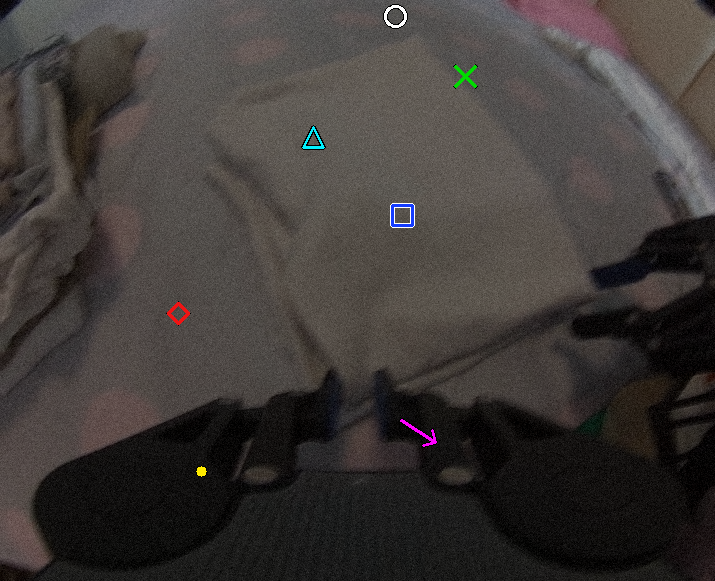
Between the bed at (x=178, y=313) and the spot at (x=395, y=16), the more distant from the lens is the spot at (x=395, y=16).
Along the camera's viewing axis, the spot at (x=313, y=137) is 21 centimeters out.
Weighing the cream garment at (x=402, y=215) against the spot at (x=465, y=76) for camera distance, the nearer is the cream garment at (x=402, y=215).
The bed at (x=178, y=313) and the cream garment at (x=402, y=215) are 16 centimeters apart.
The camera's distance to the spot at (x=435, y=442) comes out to 7 centimeters.
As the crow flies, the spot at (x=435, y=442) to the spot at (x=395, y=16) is 62 centimeters.
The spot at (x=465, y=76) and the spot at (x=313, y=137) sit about 27 centimeters from each other.
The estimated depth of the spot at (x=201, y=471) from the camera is 6 centimeters.
